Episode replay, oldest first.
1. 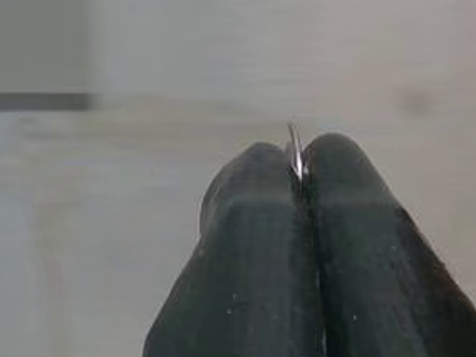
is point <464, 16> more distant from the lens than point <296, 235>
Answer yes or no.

yes

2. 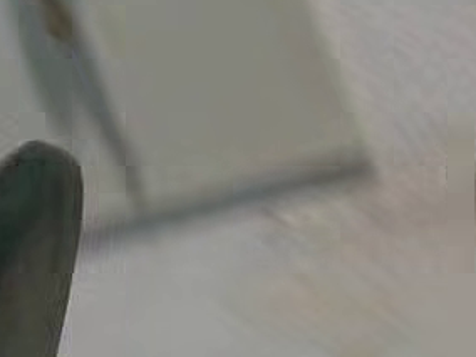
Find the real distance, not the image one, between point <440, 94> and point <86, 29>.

104 millimeters

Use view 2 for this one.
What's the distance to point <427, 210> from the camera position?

196 millimeters

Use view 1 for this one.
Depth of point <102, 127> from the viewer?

376 millimeters

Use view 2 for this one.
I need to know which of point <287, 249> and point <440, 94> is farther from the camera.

point <287, 249>

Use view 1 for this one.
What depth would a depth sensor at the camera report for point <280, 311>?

62 millimeters

